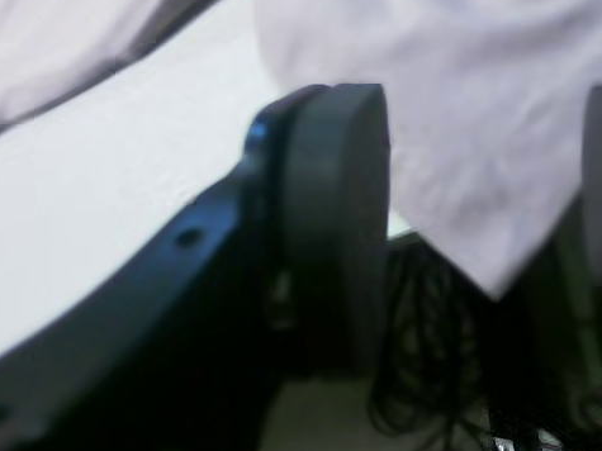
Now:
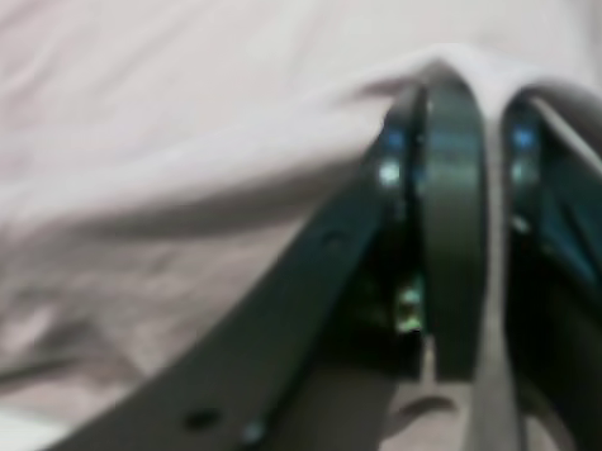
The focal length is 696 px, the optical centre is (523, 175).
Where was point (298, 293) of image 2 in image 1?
on the gripper
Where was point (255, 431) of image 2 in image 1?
on the gripper
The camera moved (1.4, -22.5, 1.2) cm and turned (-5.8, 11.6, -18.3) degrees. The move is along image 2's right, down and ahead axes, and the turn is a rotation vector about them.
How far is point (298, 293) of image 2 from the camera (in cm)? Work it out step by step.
Match in image 1: it moves with the camera, so can't triangulate
Depth by eye ≈ 7.5 cm
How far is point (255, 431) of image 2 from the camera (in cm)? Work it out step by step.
Match in image 1: it moves with the camera, so can't triangulate
Depth by eye ≈ 5.7 cm
